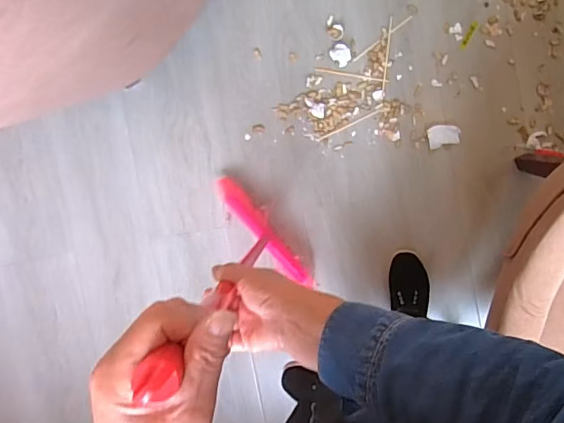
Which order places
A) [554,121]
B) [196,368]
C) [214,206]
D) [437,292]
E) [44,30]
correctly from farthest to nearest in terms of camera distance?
[214,206]
[437,292]
[554,121]
[44,30]
[196,368]

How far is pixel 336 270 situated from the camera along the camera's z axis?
1.195 metres

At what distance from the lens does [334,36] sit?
1116 millimetres

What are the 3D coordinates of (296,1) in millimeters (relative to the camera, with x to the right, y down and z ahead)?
(39, -474, 1121)

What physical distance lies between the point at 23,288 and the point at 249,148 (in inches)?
27.15

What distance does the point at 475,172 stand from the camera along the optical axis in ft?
3.566

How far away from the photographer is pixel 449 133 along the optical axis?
1.083 meters

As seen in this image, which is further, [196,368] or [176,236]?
[176,236]

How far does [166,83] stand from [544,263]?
3.048 feet

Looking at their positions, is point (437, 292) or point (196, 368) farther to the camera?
point (437, 292)

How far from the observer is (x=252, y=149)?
1236 mm

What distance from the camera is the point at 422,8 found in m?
1.049

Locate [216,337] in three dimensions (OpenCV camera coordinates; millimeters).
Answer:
(-32, 68, 281)

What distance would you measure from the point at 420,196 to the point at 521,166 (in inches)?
9.54

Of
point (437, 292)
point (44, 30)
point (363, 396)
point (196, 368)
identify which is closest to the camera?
point (196, 368)

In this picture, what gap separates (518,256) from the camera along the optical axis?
735mm

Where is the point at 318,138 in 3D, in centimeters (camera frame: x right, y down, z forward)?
(9.3, -17.4, 118.1)

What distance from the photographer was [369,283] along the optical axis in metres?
1.173

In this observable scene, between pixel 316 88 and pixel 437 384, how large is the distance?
2.993ft

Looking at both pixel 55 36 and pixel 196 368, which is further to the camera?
pixel 55 36

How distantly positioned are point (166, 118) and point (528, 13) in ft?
2.829

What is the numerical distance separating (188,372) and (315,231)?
3.109ft

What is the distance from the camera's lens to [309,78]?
1158mm
